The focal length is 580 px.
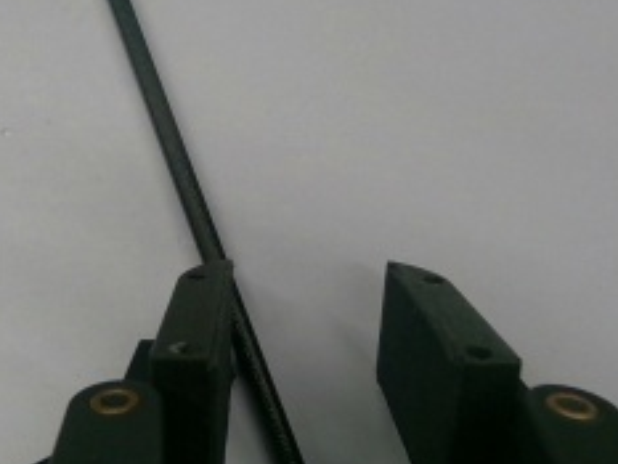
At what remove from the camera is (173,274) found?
0.394ft

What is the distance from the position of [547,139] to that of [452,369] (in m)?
0.097

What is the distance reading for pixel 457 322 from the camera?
0.075 metres

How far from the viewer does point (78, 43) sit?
14.5 centimetres

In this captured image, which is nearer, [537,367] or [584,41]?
[537,367]

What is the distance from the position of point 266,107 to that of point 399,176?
3.6 cm

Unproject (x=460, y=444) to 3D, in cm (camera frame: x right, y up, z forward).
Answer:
(1.7, -2.4, 6.6)

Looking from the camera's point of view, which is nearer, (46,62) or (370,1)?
(46,62)

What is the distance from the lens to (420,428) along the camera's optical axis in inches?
2.92

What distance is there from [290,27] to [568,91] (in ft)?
0.237

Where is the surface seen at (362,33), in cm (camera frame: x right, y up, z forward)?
(1.3, 5.2, 15.6)

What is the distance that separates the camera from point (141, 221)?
125mm

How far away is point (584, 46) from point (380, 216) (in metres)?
0.077

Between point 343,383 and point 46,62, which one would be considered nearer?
point 343,383

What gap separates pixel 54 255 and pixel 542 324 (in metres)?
0.104

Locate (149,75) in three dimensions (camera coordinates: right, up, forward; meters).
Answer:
(-0.040, 0.039, 0.142)

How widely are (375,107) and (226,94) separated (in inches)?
1.44

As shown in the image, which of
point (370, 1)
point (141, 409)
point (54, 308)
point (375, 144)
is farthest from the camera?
point (370, 1)

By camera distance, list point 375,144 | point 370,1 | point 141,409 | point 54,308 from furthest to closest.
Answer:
point 370,1 > point 375,144 > point 54,308 > point 141,409

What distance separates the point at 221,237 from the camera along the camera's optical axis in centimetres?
12.5

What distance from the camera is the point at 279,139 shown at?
0.453 ft

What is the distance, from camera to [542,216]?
137 millimetres

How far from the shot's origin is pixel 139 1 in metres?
0.153
